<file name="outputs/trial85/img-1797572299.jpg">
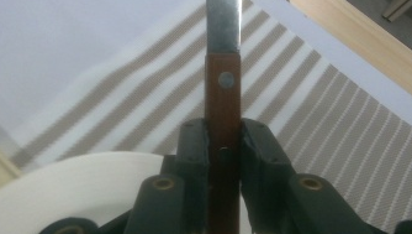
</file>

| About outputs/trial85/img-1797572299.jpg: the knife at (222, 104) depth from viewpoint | 8.5 cm. |
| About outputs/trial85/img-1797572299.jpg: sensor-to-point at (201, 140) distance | 7.9 cm. |
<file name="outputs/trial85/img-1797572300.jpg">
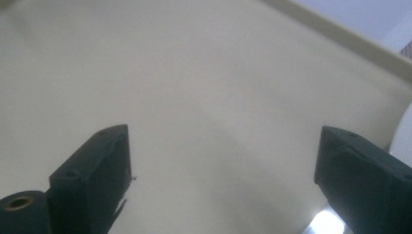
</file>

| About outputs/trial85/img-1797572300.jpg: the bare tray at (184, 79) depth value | 20.8 cm. |
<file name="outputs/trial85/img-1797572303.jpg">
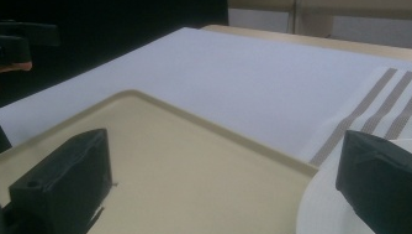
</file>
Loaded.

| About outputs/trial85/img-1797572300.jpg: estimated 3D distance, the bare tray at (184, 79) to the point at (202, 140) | 5.4 cm. |
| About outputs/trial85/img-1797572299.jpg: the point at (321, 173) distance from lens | 23.3 cm. |
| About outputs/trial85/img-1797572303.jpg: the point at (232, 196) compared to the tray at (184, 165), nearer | The point at (232, 196). |
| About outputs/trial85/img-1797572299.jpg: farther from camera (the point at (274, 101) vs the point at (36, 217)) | The point at (274, 101). |
